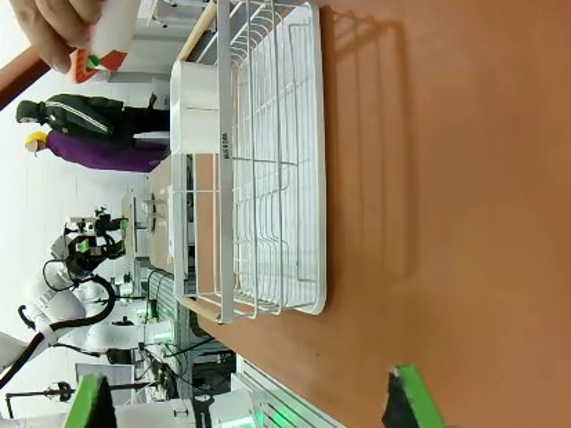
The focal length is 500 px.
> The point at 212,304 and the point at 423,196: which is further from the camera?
The point at 212,304
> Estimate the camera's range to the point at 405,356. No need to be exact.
48 cm
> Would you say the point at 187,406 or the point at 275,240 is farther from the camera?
The point at 187,406
